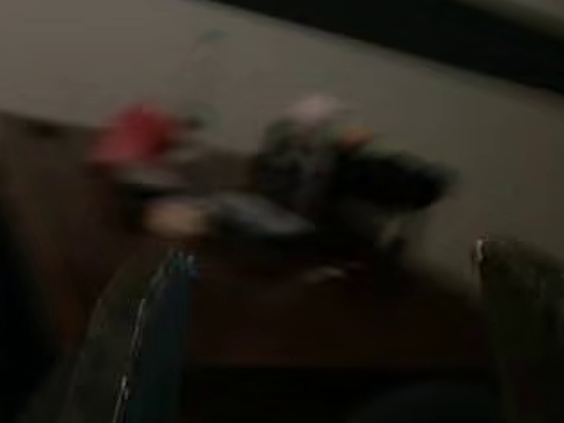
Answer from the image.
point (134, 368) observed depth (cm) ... 7.9
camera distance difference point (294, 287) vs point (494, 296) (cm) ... 75.3
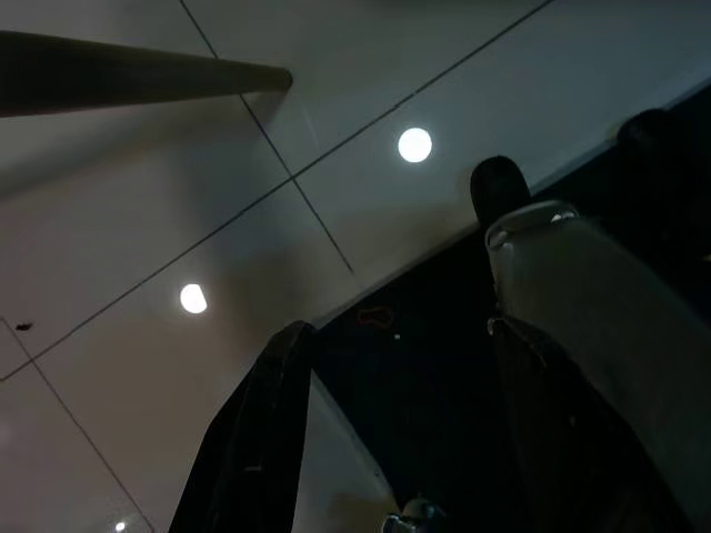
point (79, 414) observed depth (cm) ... 78.9
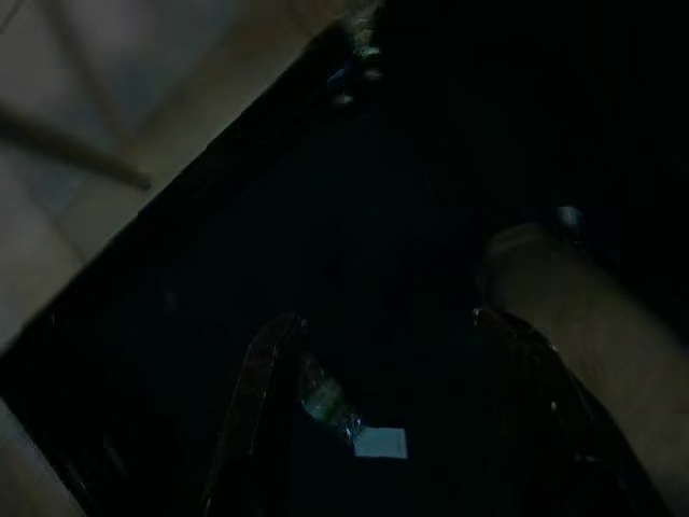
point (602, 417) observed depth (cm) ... 7.3
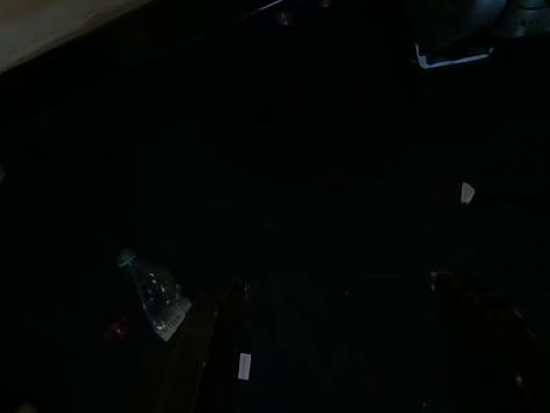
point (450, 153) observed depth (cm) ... 52.0
